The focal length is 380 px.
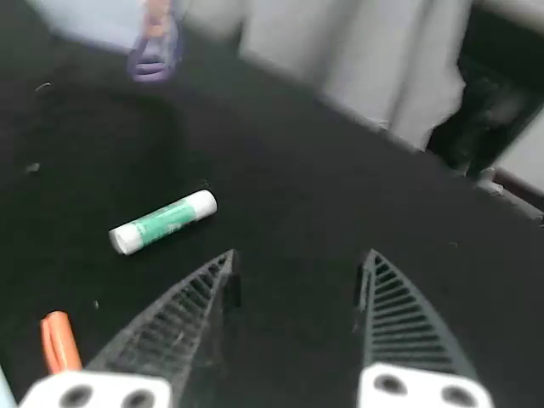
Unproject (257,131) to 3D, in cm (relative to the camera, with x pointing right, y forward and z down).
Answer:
(-1.1, 40.3, -7.2)

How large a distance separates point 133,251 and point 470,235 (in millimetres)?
310

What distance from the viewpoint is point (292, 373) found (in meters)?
0.259

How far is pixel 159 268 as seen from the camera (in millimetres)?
284

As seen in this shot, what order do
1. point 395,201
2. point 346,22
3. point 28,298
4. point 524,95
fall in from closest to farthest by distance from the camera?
point 28,298
point 395,201
point 346,22
point 524,95

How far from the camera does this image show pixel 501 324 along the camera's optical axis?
318mm

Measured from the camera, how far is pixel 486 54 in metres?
1.301

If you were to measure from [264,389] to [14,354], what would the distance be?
153 mm

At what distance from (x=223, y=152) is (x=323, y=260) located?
14.1 cm

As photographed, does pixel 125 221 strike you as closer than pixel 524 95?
Yes

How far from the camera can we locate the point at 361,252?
13.14 inches

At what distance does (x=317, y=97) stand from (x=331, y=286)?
0.251 m

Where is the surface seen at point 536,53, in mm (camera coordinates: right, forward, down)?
(869, 1238, -472)

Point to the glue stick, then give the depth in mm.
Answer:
(163,221), 294 mm

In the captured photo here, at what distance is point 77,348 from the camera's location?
23.9 cm

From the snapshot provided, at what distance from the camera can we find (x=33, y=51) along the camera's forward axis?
39.9cm

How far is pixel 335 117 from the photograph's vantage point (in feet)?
1.476

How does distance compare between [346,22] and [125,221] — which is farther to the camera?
[346,22]
